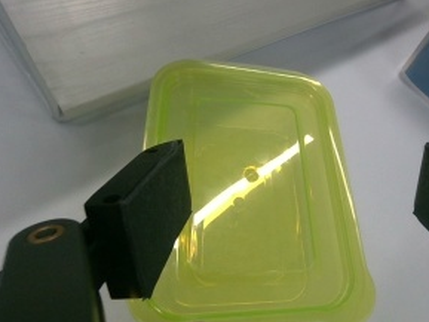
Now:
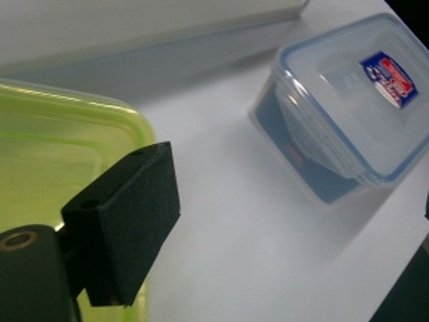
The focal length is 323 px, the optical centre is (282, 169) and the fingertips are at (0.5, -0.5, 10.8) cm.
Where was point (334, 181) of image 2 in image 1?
out of view
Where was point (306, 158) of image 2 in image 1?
out of view
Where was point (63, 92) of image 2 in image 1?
[260, 68]
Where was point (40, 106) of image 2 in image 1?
[247, 78]
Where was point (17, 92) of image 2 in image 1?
[231, 70]
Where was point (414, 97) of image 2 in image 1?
out of view
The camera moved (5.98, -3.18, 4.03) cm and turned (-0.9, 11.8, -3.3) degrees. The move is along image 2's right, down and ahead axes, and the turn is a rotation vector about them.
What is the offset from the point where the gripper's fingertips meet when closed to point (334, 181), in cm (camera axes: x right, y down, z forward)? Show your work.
Same point in image 1: out of view, so can't triangulate
Estimated depth ≈ 23.7 cm
Right of the camera = (x − centre x) × depth / focal length = (334 − 282) × 23.7 / 323 = 3.8 cm
Down from the camera = (y − centre y) × depth / focal length = (181 − 169) × 23.7 / 323 = 0.9 cm
From the fingertips = (right, down, depth) − fingertips = (3.8, 0.9, 23.7) − (0.5, -0.5, 10.8) = (3.3, 1.4, 12.9) cm
Between the fingers? no
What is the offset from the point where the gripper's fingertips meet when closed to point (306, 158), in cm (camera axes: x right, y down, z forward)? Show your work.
Same point in image 1: out of view, so can't triangulate
Estimated depth ≈ 24.2 cm
Right of the camera = (x − centre x) × depth / focal length = (306 − 282) × 24.2 / 323 = 1.8 cm
Down from the camera = (y − centre y) × depth / focal length = (158 − 169) × 24.2 / 323 = -0.8 cm
From the fingertips = (right, down, depth) − fingertips = (1.8, -0.8, 24.2) − (0.5, -0.5, 10.8) = (1.3, -0.3, 13.4) cm
Between the fingers? no
